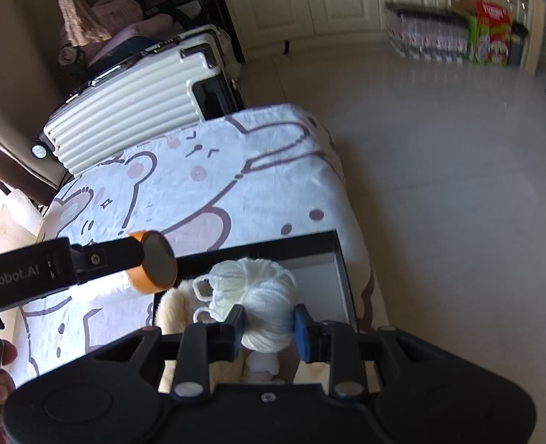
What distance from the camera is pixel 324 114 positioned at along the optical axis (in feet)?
2.660

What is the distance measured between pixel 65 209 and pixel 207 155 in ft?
1.354

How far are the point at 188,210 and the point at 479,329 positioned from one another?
22.26 inches

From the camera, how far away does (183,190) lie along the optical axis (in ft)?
1.501

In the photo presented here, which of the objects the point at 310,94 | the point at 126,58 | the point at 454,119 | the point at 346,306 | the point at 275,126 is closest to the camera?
the point at 346,306

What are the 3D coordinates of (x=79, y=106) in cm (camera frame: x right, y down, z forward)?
(-43.4, -27.1, 46.2)

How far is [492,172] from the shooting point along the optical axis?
55.9 centimetres

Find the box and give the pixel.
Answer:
(341, 279)

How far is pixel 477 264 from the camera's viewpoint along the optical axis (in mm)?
441

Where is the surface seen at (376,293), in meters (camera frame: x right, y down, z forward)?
(0.128, 0.086, 0.313)

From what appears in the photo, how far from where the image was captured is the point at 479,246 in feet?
1.515

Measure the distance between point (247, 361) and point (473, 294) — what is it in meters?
0.448

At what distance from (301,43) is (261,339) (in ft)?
4.697

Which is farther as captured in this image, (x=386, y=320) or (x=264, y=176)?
(x=264, y=176)

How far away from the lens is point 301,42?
116.4 cm

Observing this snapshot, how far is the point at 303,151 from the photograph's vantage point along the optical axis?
17.92 inches

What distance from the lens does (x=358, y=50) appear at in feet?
3.626

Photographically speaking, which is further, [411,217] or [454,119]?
[454,119]
